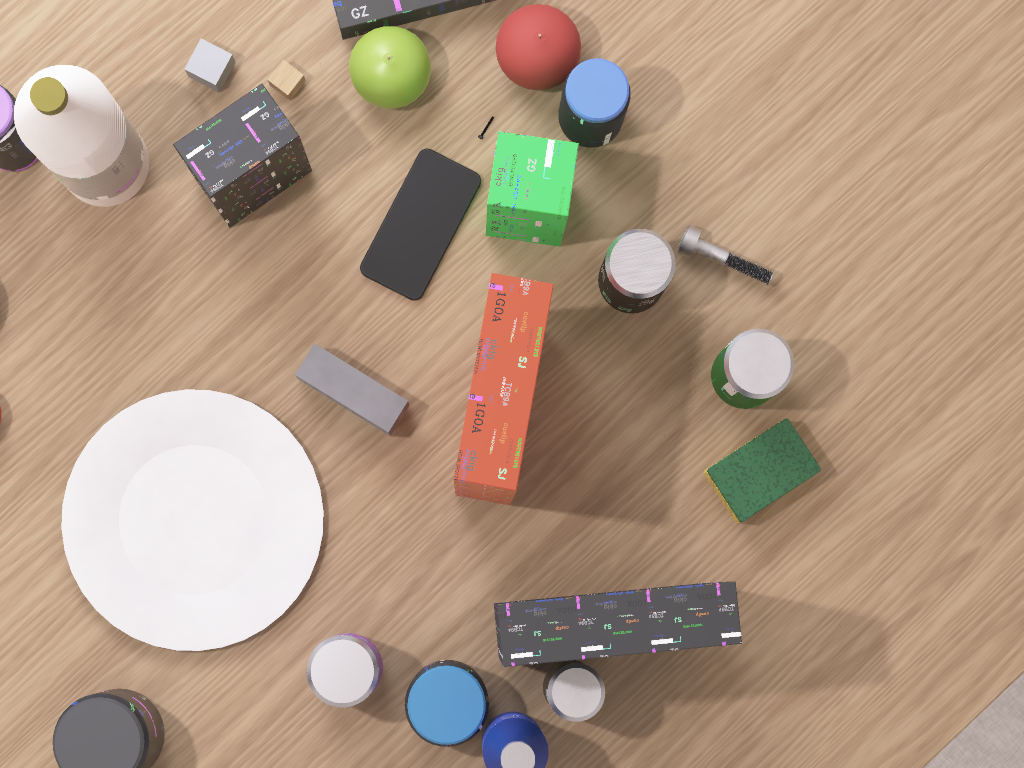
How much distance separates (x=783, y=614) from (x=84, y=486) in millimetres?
691

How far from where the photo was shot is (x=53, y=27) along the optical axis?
2.279 m

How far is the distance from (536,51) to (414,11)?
133 mm

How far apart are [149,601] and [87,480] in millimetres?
132

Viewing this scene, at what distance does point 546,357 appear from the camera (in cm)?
225.8

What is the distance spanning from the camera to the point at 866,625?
88.18 inches

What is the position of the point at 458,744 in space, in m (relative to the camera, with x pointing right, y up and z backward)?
(-0.050, -0.337, -2.143)

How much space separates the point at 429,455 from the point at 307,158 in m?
0.312

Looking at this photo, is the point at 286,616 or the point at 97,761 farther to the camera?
the point at 286,616

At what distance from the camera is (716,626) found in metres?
1.949

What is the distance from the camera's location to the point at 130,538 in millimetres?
2230

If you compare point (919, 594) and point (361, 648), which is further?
point (919, 594)

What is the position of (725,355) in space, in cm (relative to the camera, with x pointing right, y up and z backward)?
(19.9, 2.7, -214.2)

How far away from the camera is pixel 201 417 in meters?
2.235

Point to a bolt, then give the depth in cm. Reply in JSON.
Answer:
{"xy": [720, 255], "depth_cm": 224.8}

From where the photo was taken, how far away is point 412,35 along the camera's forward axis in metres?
2.229

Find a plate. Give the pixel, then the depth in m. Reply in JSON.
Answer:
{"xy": [192, 520], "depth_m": 2.232}

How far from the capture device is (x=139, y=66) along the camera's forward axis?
7.470 ft
